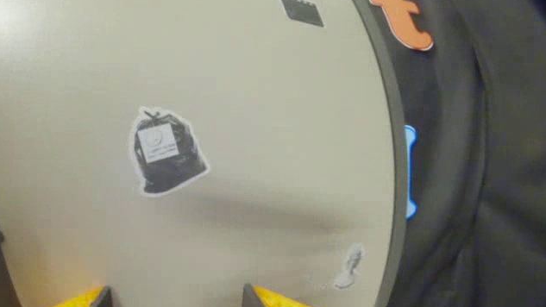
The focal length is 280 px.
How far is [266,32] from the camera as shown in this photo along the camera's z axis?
0.656 feet

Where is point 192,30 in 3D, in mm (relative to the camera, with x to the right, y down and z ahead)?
(-47, -97, 171)

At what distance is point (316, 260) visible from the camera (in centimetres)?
20.5

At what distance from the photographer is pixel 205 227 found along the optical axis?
6.39 inches

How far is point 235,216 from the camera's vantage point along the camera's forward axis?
0.568 feet

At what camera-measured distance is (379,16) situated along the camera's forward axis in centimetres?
77.5

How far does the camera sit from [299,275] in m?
0.20

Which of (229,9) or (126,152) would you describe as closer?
(126,152)

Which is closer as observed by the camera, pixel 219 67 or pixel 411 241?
pixel 219 67

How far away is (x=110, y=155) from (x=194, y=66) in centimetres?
8.3

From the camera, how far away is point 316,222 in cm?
20.6

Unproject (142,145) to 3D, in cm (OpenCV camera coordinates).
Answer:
(-7.3, -0.6, 14.8)

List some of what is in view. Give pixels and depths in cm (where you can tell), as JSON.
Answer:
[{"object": "bag", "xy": [166, 152]}, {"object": "shoe cabinet door", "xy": [175, 115], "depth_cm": 15.9}]

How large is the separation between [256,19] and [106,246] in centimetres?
21.0

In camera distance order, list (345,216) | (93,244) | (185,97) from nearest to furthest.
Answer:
(93,244) < (185,97) < (345,216)

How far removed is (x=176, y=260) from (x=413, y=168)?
2.651 feet

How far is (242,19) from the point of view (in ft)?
0.63

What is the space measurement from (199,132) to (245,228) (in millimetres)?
76
